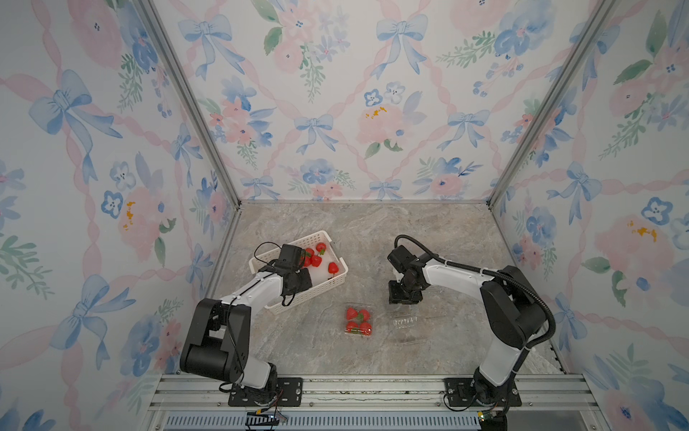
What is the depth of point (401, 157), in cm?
109.6
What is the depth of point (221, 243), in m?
1.153
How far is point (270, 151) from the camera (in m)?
1.067
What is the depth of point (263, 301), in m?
0.565
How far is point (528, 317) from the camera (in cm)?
49.6
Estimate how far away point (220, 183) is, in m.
1.143
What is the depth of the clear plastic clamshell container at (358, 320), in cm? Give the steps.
Actual size ≈ 9.8 cm
Endpoints: (344, 320), (373, 320)
Apparent size = 373 − 344 = 29 px
Focal length ≈ 270 px
Depth = focal length × actual size / apparent size = 270 × 9.8 / 29 = 91.2 cm
